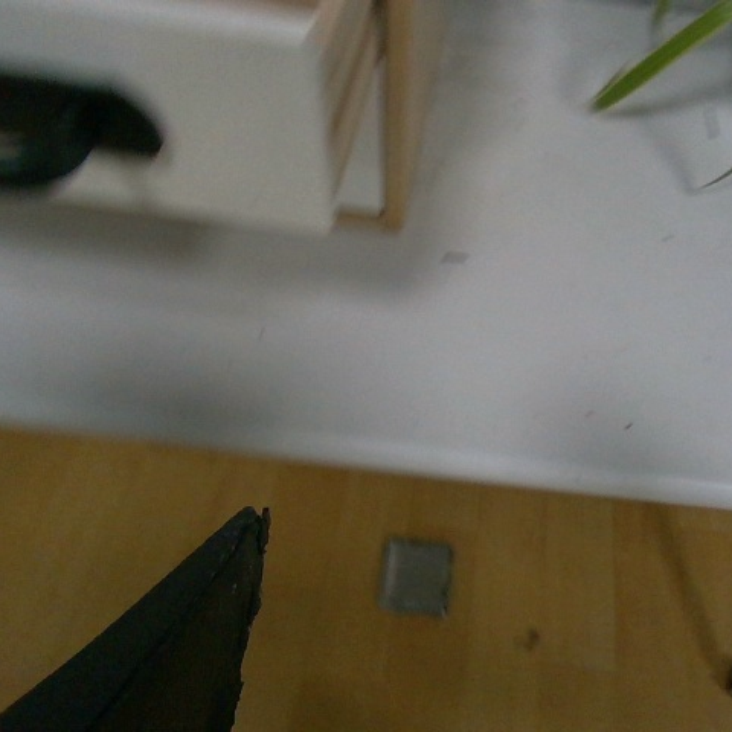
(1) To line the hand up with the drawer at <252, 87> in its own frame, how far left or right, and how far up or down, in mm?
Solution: left by 62 millimetres and up by 54 millimetres
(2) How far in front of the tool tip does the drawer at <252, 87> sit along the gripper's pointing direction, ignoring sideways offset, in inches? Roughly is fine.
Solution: 5 inches
